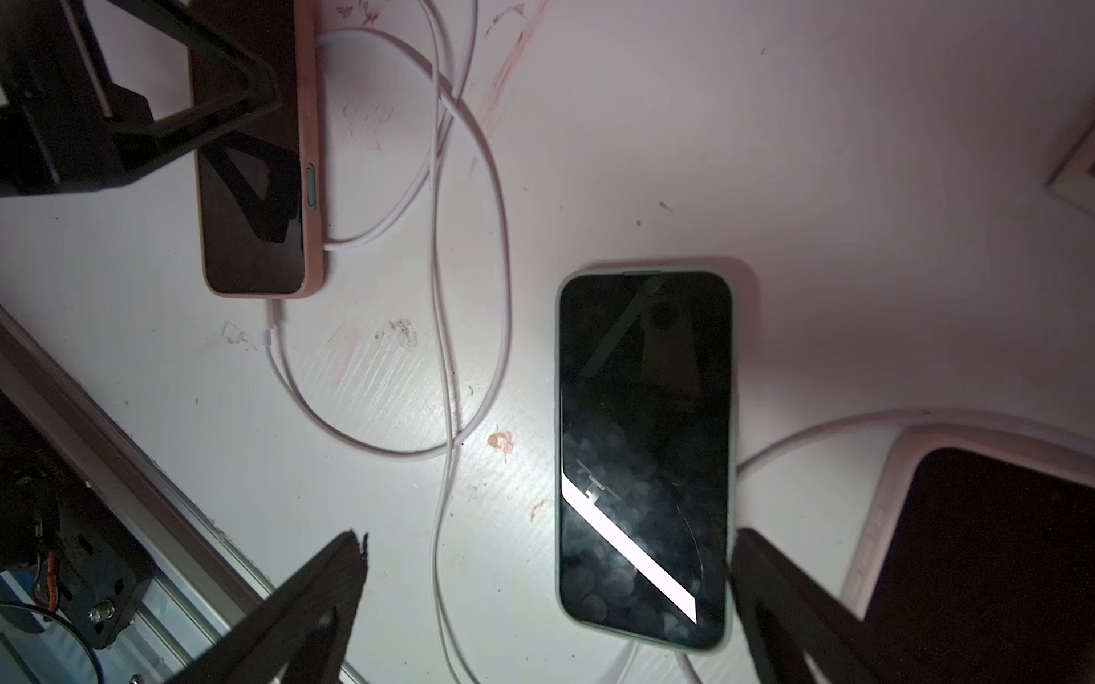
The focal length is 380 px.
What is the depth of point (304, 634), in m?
0.074
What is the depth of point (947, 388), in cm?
14.7
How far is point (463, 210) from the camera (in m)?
0.186
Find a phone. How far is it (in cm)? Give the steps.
Position in the image: (644, 352)
Opposite edges: (645, 271), (645, 639)
Apparent size = 639 - 271 = 368 px
Physical size ~ 14.6 cm
Depth = focal length * physical size / apparent size = 380 * 14.6 / 368 = 15.1 cm
